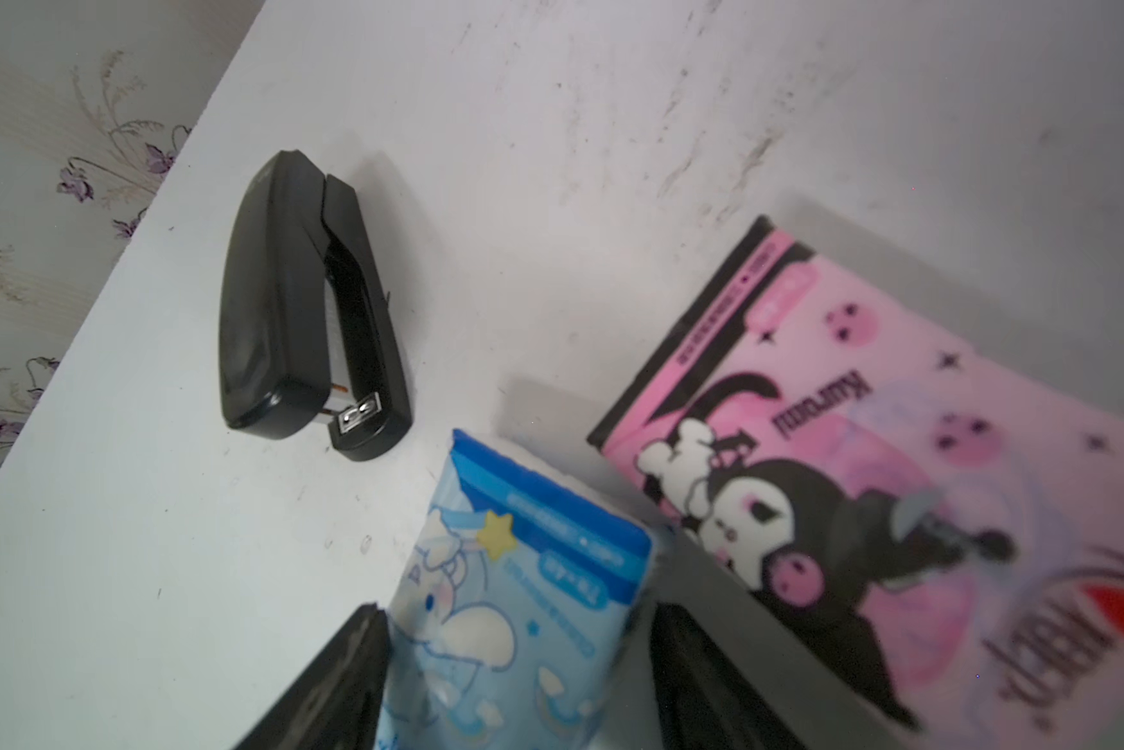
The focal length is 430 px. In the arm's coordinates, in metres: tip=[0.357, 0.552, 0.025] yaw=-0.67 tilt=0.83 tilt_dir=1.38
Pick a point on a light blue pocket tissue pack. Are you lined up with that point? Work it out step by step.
Light blue pocket tissue pack: at (531, 554)
Where the gripper would land if lowered vertically: (511, 629)
Offset right in the image ≈ 0.011 m
Offset up in the image ≈ 0.017 m
Image right, in the arm's axes = (cos(yaw), sin(yaw)) = (cos(-0.67), sin(-0.67)) = (0.784, -0.621)
Image up, in the arm's axes = (-sin(yaw), cos(yaw)) = (0.621, 0.784)
Move = offset right × image right + offset up × image up = 0.011 × (0.784, -0.621) + 0.017 × (0.621, 0.784) = (0.019, 0.006) m
New position = tip + move = (0.357, 0.552) + (0.019, 0.006) = (0.376, 0.558) m
Distance to move = √(0.019² + 0.006²) = 0.01992 m
Lined up (within 0.02 m)? 0.01992 < 0.02, so yes
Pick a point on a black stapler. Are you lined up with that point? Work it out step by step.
Black stapler: at (305, 306)
Where the gripper would land if lowered vertically: (511, 629)
Offset right in the image ≈ -0.052 m
Offset up in the image ≈ 0.072 m
Image right, in the arm's axes = (cos(yaw), sin(yaw)) = (cos(-0.67), sin(-0.67)) = (0.784, -0.621)
Image up, in the arm's axes = (-sin(yaw), cos(yaw)) = (0.621, 0.784)
Move = offset right × image right + offset up × image up = -0.052 × (0.784, -0.621) + 0.072 × (0.621, 0.784) = (0.004, 0.089) m
New position = tip + move = (0.357, 0.552) + (0.004, 0.089) = (0.361, 0.641) m
Distance to move = √(0.004² + 0.089²) = 0.089 m
Lined up (within 0.02 m)? 0.089 ≥ 0.02, so no
